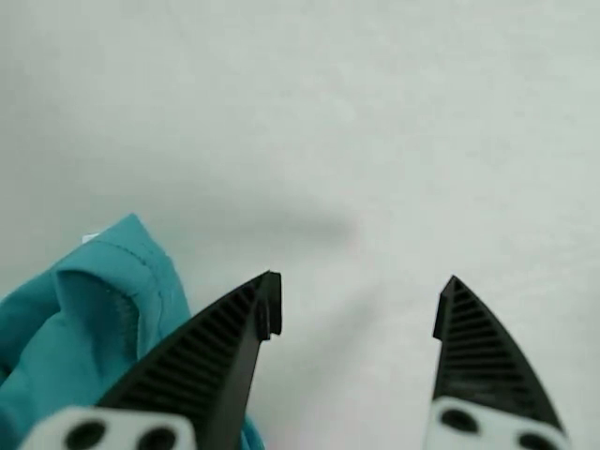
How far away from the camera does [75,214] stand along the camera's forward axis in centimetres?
15.3

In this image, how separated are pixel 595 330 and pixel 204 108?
6.58 inches

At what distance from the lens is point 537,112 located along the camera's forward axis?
0.14 m

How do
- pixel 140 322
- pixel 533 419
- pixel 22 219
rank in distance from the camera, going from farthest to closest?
pixel 22 219
pixel 140 322
pixel 533 419

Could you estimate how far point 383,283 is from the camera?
15.9 centimetres

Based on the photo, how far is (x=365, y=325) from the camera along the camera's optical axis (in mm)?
166

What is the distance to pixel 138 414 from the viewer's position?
75 mm

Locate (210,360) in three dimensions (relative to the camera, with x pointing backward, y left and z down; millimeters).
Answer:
(-93, 20, 30)

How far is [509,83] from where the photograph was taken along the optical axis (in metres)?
0.13

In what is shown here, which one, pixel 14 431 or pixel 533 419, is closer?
pixel 533 419

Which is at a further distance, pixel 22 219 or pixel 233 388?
pixel 22 219

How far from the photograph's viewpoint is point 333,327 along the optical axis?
6.56 inches

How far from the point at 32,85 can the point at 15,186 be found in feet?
0.12

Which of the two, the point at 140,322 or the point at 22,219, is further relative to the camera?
the point at 22,219

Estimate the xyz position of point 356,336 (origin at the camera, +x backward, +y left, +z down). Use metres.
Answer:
(-0.168, -0.022, 0.044)

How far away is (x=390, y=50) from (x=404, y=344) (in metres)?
0.11

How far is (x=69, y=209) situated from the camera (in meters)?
0.15

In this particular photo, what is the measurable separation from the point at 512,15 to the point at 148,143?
0.396 feet

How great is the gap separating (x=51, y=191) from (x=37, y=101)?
1.21 inches

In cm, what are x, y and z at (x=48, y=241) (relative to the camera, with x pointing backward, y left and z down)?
(-15.7, 9.3, 0.6)

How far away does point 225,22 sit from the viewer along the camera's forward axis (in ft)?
0.42

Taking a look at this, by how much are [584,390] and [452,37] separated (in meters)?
0.15

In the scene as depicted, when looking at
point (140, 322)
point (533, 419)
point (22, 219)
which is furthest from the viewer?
point (22, 219)
